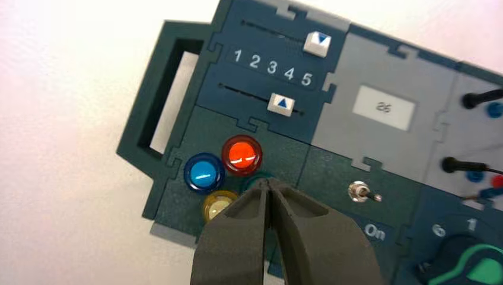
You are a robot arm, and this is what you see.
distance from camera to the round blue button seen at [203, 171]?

19.7 cm.

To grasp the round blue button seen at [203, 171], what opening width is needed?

1.9 cm.

